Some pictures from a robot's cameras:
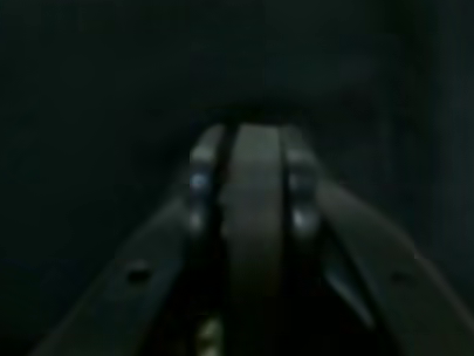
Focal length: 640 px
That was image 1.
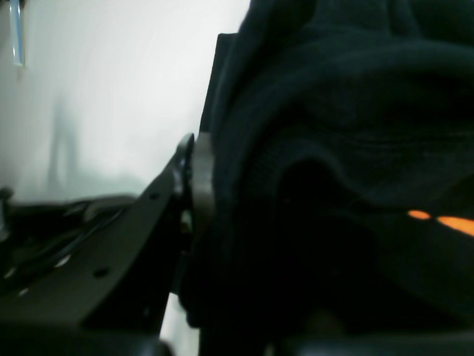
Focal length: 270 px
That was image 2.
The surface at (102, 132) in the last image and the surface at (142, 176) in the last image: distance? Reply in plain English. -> Roughly 0.080 m.
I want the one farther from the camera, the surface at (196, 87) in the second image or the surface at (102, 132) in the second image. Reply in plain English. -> That's the surface at (102, 132) in the second image.
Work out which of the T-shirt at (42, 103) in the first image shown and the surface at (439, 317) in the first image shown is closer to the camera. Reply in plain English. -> The surface at (439, 317) in the first image shown is nearer.
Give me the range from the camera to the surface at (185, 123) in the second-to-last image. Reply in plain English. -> I'd say 0.194 m.
